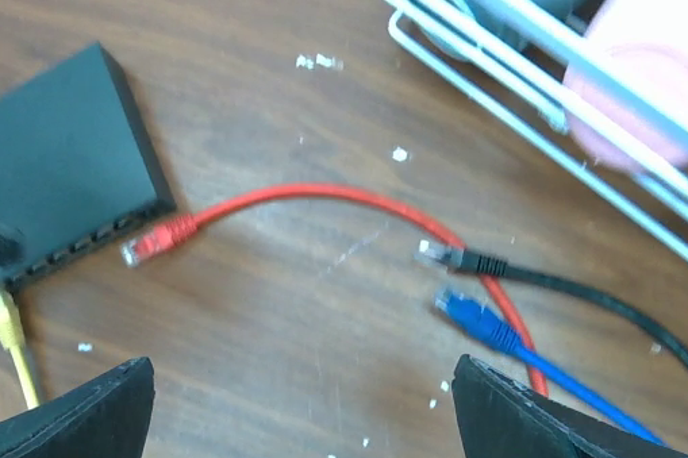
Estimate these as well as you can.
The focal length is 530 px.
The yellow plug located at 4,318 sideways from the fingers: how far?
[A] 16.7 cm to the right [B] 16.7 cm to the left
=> B
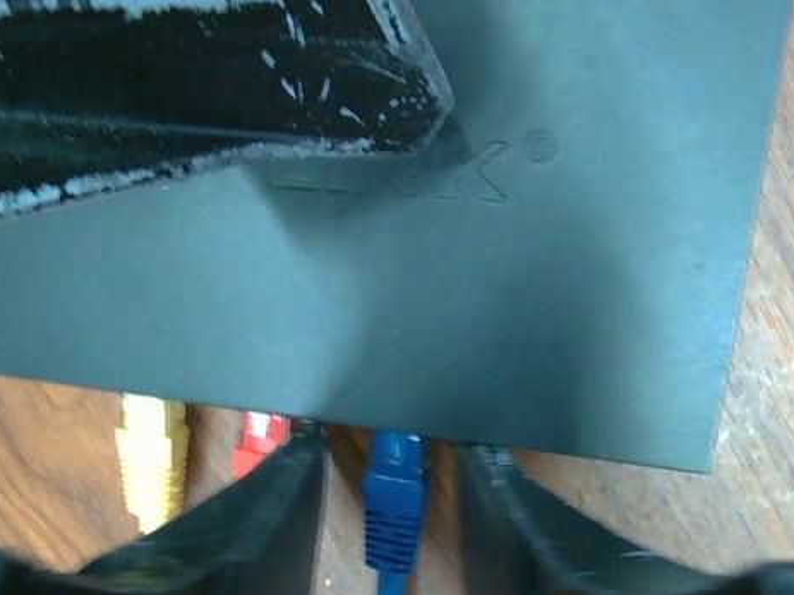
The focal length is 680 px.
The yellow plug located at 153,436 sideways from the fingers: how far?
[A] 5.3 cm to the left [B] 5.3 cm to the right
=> A
